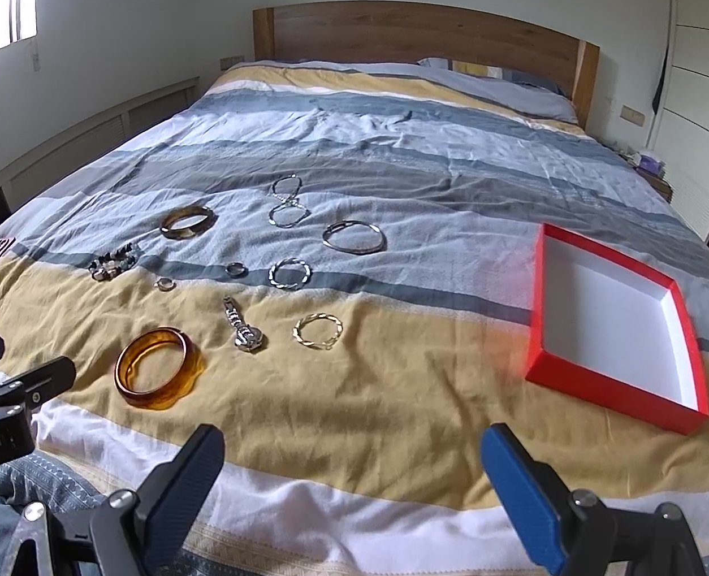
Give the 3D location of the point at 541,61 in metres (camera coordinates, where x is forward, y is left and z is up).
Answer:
(1.336, -0.958, 1.223)

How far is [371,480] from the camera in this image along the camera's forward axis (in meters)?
0.19

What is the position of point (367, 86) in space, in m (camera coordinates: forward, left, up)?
(1.255, -0.054, 0.830)

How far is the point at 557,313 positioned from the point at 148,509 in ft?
1.17

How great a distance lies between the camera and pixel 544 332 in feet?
0.95

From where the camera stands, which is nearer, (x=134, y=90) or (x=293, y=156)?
(x=293, y=156)

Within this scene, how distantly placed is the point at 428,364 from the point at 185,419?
18.3cm

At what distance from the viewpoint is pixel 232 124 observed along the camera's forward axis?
85.5 cm

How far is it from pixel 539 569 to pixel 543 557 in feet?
0.47

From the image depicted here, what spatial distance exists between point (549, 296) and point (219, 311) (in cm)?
33.1

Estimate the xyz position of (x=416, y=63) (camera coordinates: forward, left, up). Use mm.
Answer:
(1524, -317, 1190)

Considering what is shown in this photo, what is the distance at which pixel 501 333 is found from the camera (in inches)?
11.31

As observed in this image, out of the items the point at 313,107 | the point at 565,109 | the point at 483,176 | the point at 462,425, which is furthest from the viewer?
the point at 565,109

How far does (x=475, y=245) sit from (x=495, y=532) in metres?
0.31

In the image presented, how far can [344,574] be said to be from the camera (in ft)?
0.46

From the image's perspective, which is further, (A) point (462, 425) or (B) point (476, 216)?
(B) point (476, 216)

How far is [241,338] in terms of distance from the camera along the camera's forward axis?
27.3 centimetres

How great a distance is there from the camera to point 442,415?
22.3 cm

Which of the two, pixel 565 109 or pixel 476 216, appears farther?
pixel 565 109

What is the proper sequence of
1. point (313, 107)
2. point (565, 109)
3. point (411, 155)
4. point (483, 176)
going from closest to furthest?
point (483, 176) → point (411, 155) → point (313, 107) → point (565, 109)

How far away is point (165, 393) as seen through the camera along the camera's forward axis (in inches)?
8.69

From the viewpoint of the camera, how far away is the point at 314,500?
179 millimetres

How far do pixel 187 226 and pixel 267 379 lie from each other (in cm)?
28.3
